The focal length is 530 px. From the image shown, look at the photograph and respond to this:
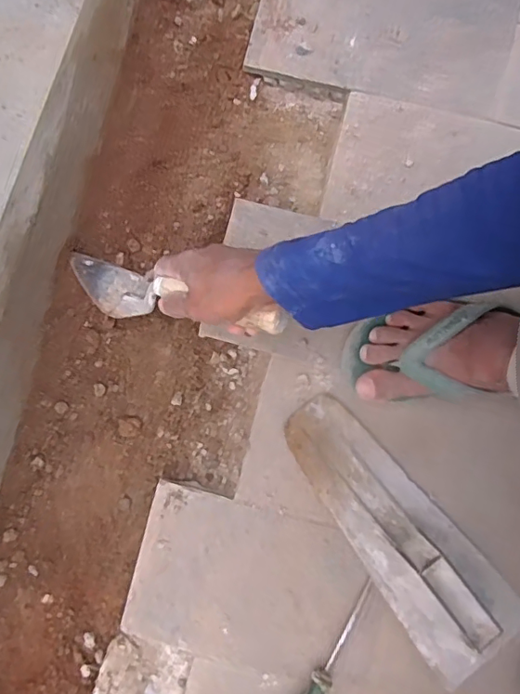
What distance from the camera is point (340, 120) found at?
593 mm

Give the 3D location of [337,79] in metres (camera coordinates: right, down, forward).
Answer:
(0.084, -0.292, 0.574)

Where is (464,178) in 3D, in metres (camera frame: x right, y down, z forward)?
(0.129, -0.107, 0.340)

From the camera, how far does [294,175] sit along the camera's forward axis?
60.0cm

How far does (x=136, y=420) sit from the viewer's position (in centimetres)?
57.7

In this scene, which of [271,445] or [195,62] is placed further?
[195,62]

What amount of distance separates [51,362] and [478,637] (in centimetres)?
50.2

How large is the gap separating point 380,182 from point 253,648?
19.36 inches

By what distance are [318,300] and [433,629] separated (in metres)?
0.357

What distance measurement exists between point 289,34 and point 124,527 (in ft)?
1.852

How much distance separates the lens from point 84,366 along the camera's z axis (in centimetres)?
59.1

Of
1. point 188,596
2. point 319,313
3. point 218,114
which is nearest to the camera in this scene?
point 319,313

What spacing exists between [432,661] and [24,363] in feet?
1.633

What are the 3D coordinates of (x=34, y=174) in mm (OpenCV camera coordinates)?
(-205, -157, 467)

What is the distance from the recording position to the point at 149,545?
542 mm

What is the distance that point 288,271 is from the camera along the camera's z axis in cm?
38.7

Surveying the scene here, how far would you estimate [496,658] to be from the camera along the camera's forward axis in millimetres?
533

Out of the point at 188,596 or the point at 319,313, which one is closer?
the point at 319,313

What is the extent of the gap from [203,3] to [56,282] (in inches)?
14.57

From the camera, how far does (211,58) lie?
601 millimetres

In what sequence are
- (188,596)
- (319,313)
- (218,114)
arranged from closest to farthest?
(319,313) < (188,596) < (218,114)

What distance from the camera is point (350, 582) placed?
54.1 cm
